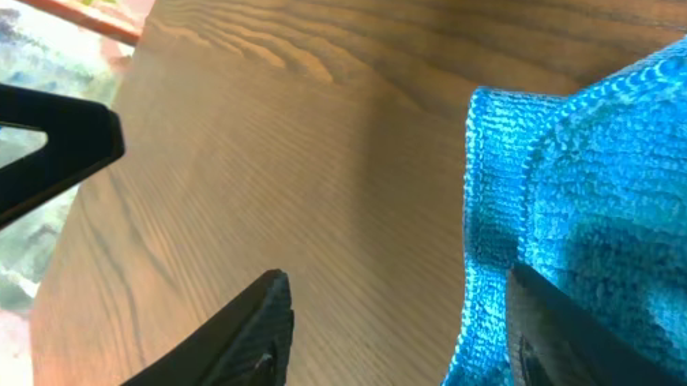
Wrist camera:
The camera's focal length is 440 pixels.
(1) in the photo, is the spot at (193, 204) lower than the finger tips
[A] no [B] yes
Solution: [A]
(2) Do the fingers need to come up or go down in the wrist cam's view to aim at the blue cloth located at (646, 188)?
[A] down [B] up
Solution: [B]
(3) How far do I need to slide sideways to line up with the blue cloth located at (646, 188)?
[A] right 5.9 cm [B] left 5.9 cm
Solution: [A]
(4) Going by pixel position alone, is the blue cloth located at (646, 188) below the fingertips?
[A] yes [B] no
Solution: [B]
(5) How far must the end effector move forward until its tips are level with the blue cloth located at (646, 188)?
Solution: 1.5 cm
